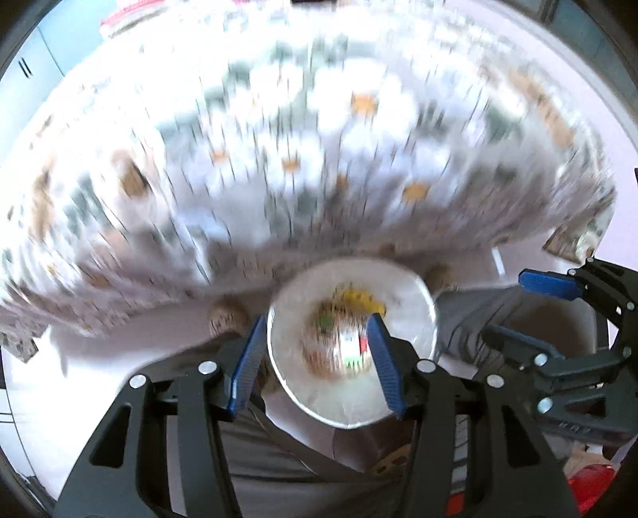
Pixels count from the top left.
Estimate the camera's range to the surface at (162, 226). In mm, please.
It's 157 mm away.

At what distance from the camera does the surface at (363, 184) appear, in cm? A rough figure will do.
Around 16 cm.

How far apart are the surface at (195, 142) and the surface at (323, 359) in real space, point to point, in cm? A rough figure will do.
Straight line: 53 cm.

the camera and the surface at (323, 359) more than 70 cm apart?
No

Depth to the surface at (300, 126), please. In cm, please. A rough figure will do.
Around 14 cm.

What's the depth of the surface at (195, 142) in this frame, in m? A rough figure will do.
I'd say 0.13 m.

